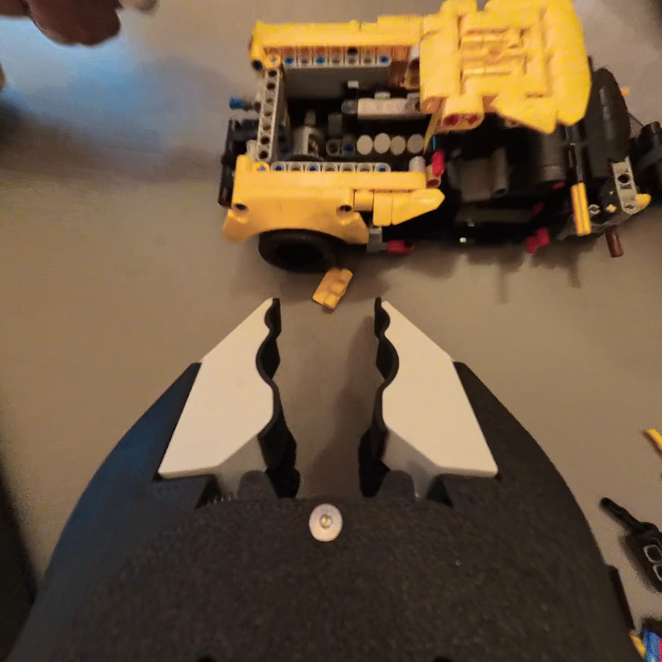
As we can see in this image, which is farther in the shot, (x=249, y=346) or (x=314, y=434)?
(x=314, y=434)

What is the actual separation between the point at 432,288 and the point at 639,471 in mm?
136

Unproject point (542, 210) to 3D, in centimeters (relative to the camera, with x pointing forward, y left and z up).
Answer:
(14.4, -11.0, 6.3)

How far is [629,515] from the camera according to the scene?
5.15 inches

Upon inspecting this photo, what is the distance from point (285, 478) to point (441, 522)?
118 mm

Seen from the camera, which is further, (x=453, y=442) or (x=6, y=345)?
(x=6, y=345)

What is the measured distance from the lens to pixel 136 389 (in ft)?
0.539

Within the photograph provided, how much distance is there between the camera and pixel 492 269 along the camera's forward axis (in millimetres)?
164

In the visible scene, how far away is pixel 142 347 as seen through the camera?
0.555 ft

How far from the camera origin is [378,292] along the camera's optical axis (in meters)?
0.166

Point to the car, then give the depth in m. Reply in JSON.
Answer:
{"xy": [357, 143], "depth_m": 0.136}

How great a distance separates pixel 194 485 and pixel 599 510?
0.611 ft

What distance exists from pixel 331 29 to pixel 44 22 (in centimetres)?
16.3

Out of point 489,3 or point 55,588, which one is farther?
point 489,3

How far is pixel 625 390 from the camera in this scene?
146 millimetres

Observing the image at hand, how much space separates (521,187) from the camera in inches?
5.72

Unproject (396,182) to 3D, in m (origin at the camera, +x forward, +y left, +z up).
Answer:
(0.122, -0.029, 0.065)

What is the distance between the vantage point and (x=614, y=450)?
0.140 m
